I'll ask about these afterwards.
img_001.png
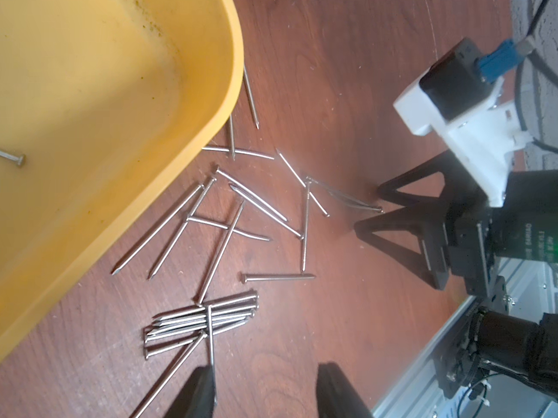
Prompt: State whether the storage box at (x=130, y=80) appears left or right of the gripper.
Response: left

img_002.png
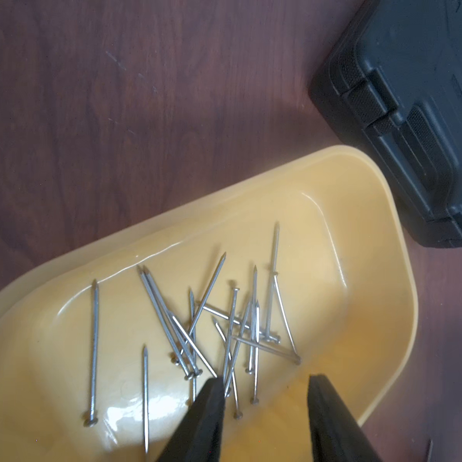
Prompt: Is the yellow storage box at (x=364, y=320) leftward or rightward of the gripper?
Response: right

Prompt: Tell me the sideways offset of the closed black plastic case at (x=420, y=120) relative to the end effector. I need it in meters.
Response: right: 0.134 m

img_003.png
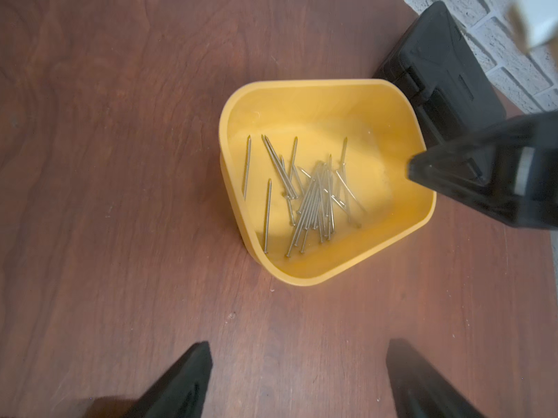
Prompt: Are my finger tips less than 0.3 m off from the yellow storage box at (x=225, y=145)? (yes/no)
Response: yes

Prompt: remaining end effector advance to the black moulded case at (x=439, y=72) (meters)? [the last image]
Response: 0.317 m

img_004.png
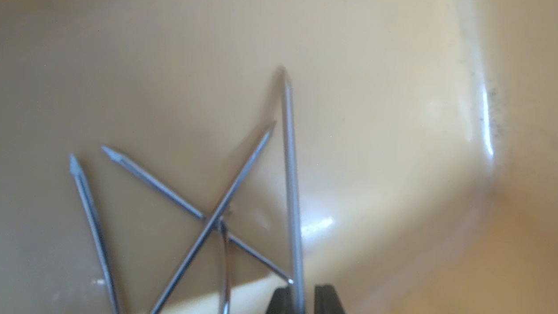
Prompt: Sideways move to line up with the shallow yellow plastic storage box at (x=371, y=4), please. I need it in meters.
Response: right: 0.022 m

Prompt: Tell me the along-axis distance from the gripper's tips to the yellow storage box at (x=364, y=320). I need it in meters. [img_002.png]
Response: 0.109 m

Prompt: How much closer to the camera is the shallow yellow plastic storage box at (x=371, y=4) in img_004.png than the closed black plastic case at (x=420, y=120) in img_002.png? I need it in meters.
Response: 0.126 m

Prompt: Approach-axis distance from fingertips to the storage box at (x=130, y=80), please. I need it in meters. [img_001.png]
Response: 0.121 m

